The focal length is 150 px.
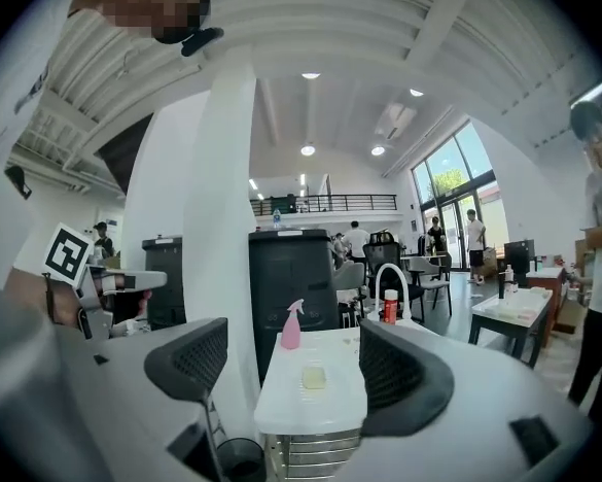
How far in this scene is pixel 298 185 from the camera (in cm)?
648.3

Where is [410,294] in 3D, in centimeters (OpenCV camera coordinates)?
(112.4, 53.5, 137.9)

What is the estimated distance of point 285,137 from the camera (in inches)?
206.04

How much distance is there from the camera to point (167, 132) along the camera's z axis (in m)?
1.03

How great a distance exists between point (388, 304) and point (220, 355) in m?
0.74

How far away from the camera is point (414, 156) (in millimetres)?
4782

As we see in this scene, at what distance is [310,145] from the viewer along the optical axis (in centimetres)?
532.5

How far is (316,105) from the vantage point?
3.92 m

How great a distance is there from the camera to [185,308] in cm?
49.3

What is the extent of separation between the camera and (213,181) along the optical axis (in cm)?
55.4

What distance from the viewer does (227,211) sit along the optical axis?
54.4 cm

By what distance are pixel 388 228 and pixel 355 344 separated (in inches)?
274.60

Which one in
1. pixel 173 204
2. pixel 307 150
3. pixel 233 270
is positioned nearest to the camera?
pixel 233 270

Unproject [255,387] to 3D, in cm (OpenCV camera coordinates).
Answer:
(-22.2, 75.3, 59.5)

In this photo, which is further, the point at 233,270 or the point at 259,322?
the point at 259,322

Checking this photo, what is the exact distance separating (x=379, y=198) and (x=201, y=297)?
285.94 inches

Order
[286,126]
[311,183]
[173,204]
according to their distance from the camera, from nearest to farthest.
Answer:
[173,204], [286,126], [311,183]

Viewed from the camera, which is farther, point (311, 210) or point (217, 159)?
point (311, 210)

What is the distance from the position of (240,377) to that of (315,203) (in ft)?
21.38

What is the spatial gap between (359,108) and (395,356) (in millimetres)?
5931

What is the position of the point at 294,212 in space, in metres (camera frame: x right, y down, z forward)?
(-0.252, -1.184, 6.431)

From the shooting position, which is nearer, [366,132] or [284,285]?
[284,285]

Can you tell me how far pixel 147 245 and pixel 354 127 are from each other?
6283mm
